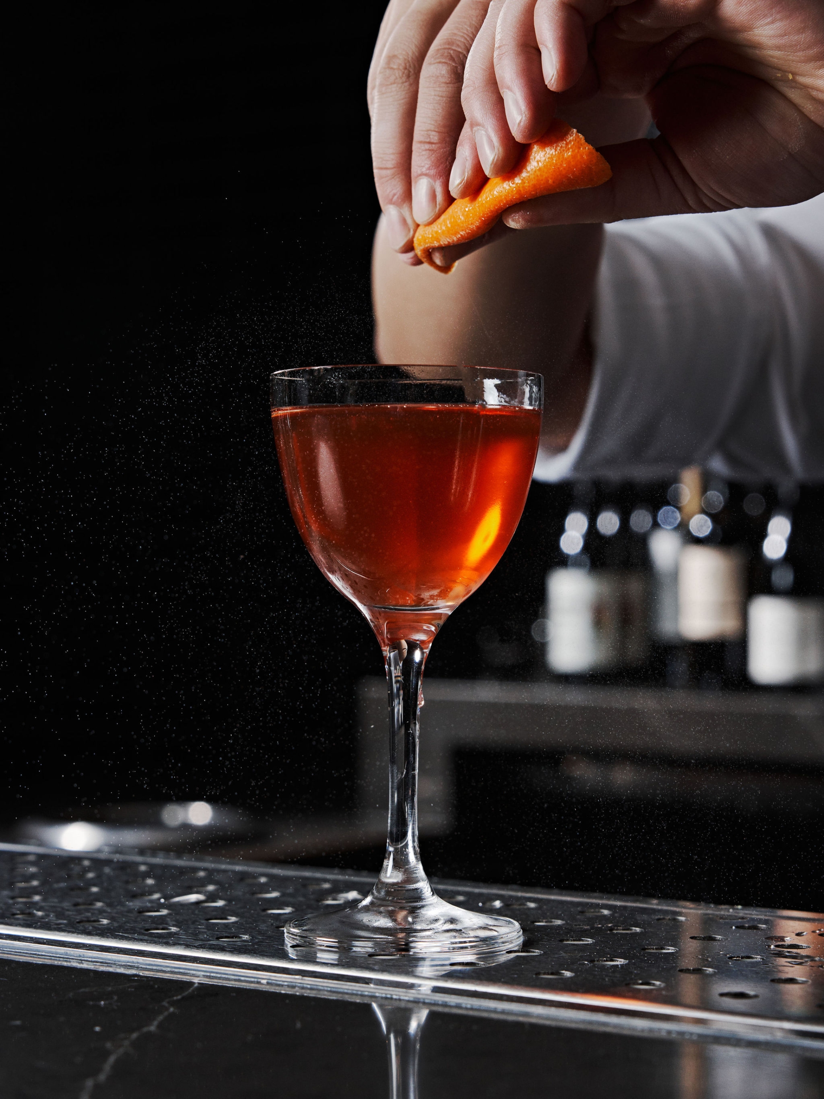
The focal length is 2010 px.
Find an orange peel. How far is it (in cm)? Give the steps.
Location: (516, 187)
Edge pixels: (415, 250), (589, 145)
Size in pixels = sqrt((589 - 415)^2 + (250 - 145)^2) = 203 px
Actual size ≈ 5.4 cm
Distance from the camera = focal length * actual size / size in pixels = 2010 * 5.4 / 203 = 53.5 cm
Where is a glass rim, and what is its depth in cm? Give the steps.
Location: (405, 385)
Edge pixels: (269, 383), (542, 387)
Size in pixels = sqrt((542 - 269)^2 + (387 - 383)^2) = 273 px
Actual size ≈ 7.2 cm
Distance from the camera = focal length * actual size / size in pixels = 2010 * 7.2 / 273 = 53.0 cm
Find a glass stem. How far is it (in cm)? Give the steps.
Location: (403, 779)
Edge pixels: (401, 905), (405, 641)
Size in pixels = sqrt((405 - 401)^2 + (905 - 641)^2) = 264 px
Actual size ≈ 7.1 cm
Distance from the camera = focal length * actual size / size in pixels = 2010 * 7.1 / 264 = 54.1 cm
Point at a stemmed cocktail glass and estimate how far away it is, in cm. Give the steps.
Location: (408, 568)
Edge pixels: (408, 366), (408, 951)
Size in pixels = 951 - 366 = 585 px
Actual size ≈ 15.6 cm
Distance from the camera = focal length * actual size / size in pixels = 2010 * 15.6 / 585 = 53.6 cm
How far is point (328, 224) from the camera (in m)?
0.654
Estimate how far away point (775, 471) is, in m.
0.612
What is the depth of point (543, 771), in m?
0.626
